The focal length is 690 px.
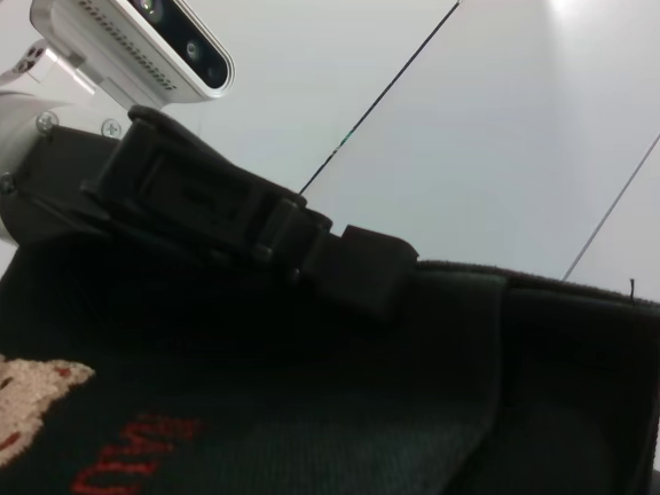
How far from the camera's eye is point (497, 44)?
2.697 ft

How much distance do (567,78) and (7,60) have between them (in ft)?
1.805

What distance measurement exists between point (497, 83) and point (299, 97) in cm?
22.5

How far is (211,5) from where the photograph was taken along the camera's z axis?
2.235 feet

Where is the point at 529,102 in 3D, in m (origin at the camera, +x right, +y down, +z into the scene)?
(0.217, -0.157, 0.752)

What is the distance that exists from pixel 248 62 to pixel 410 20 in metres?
0.228

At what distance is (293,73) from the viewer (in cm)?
75.7

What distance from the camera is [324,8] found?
76.3cm

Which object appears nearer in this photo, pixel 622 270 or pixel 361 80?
pixel 622 270

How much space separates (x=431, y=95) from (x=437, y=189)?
14.4 centimetres

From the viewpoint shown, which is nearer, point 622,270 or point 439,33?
point 622,270

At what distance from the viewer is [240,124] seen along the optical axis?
0.731m

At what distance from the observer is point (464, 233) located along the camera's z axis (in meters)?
0.677

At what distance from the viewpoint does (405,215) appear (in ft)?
2.342

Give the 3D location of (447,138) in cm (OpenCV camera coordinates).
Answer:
(12.9, -12.0, 75.9)

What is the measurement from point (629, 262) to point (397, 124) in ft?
1.017

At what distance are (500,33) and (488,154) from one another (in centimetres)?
19.1

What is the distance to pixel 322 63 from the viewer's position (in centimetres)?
77.7

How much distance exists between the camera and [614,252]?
61.1 centimetres

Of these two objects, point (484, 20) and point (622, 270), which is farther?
point (484, 20)

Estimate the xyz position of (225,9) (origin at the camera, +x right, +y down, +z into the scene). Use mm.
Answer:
(-103, -234, 692)
